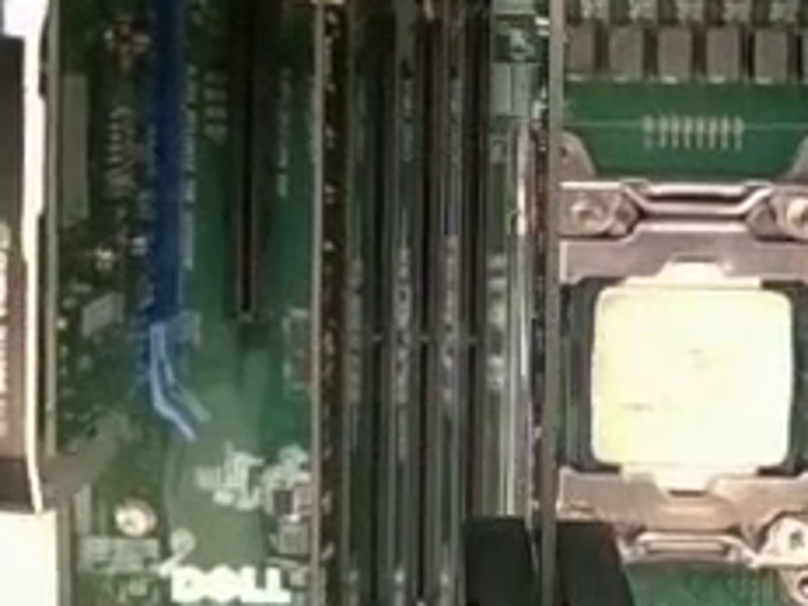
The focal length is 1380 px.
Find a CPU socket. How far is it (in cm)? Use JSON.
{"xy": [711, 295], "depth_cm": 29.3}
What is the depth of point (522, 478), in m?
0.30
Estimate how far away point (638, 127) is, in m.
0.30
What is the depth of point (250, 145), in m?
0.30
